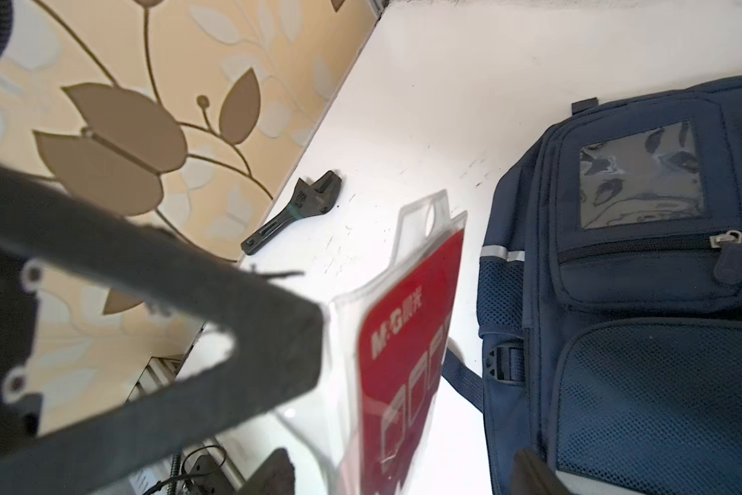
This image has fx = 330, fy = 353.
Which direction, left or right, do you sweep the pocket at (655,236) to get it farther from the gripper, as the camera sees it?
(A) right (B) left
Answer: (A)
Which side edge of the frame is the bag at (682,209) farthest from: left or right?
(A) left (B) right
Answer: (A)
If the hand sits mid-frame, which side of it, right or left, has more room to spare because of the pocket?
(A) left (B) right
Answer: (A)
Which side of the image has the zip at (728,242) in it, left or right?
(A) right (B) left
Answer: (A)
